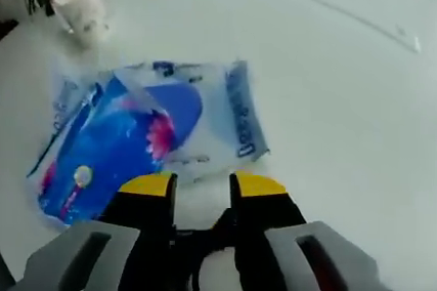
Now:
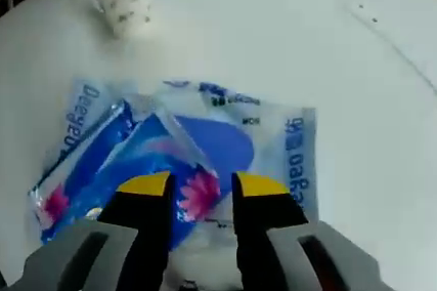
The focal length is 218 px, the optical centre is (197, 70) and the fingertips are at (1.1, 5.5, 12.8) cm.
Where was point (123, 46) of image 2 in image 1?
[90, 52]
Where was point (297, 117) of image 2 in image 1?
[233, 69]
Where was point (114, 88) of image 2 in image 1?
[87, 79]
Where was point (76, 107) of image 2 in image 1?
[60, 97]
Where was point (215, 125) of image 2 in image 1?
[168, 87]
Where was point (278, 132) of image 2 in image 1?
[219, 82]
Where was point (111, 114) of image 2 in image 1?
[87, 98]
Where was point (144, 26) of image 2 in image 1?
[105, 33]
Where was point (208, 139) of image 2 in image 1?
[163, 98]
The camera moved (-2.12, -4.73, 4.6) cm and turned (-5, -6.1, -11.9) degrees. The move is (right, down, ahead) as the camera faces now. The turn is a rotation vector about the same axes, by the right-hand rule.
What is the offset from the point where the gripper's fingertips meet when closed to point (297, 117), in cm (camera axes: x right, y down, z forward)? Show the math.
In image 1: (233, 69)
Lens distortion: too large to triangulate
Depth by eye ≈ 15.6 cm
Right of the camera ≈ 7.9 cm
Down from the camera ≈ 3.7 cm
From the fingertips = (right, down, depth) − fingertips = (7.9, 3.7, 15.6) − (1.1, 5.5, 12.8) = (6.8, -1.8, 2.8) cm
Would the fingertips close on that exact spot? no
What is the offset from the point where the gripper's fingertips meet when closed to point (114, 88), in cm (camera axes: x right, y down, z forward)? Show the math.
In image 1: (87, 79)
Lens distortion: noticeable, but triangulation still works here
With the camera's turn undone = (87, 79) rotated by (5, 6.1, 11.9) degrees = (117, 40)
Shift in y = 40 − 88 = -48 px
Pixels from centre = 40 − 70 = -30 px
Depth = (focal length × move down − pixels from centre × move ahead) / shift = (218 × (-4.73) − (-30) × 4.6) / (-48) = (-1031.14 − (-138)) / (-48) = -893.14 / (-48) = 18.6 cm
Right of the camera ≈ -7.5 cm
Down from the camera ≈ 1.6 cm
From the fingertips = (right, down, depth) − fingertips = (-7.5, 1.6, 18.6) − (1.1, 5.5, 12.8) = (-8.6, -3.9, 5.8) cm
Would the fingertips close on that exact spot? no
